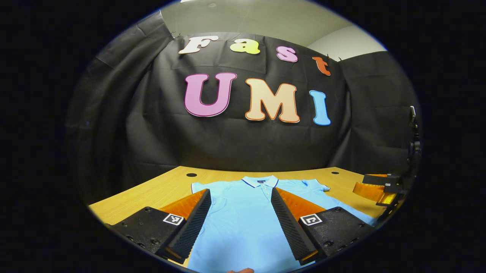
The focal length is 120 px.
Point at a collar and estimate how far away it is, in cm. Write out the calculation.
Pixel: (270, 180)
Endpoints: (243, 181), (278, 181)
Span in pixels = 278 - 243 = 35 px
Real span ≈ 15.1 cm
Depth = focal length · real span / span in pixels = 120 · 15.1 / 35 = 51.8 cm
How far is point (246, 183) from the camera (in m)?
0.49
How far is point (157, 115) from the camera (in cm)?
62.5
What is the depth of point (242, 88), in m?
0.65
